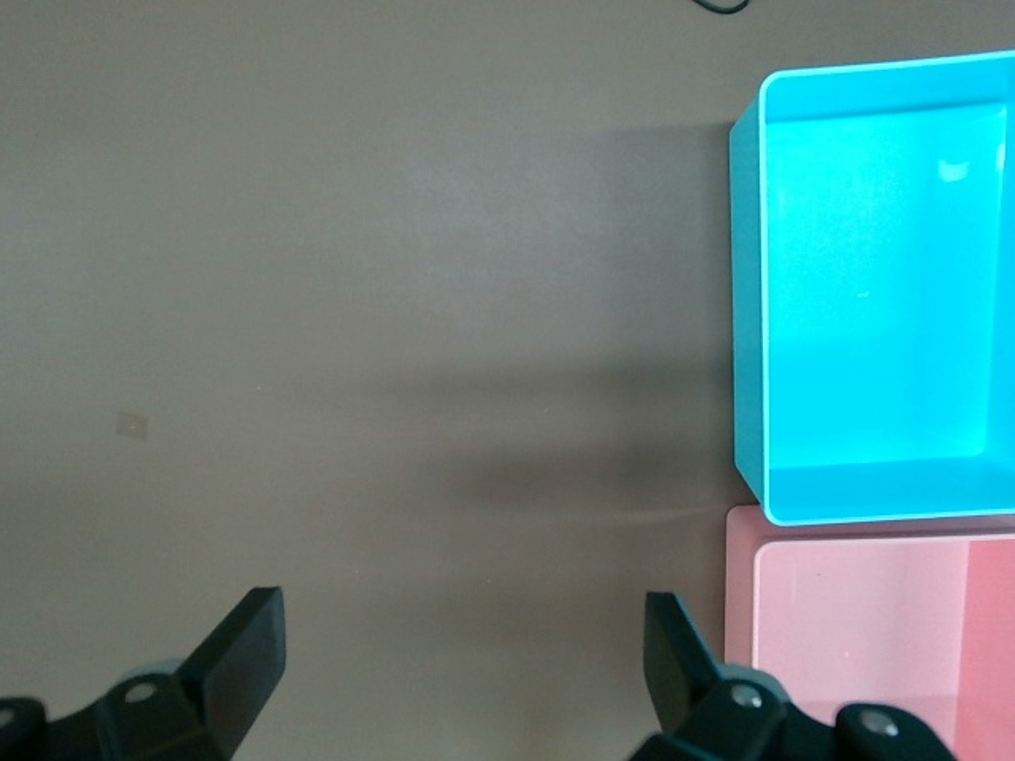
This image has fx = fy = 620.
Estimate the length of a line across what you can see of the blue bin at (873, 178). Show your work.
True span: about 31.2 cm
Edge pixels: (873, 65), (873, 519)
Span in pixels = 519 - 65 = 454 px
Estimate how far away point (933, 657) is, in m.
0.571
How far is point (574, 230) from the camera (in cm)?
52.4
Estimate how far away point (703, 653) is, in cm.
11.8
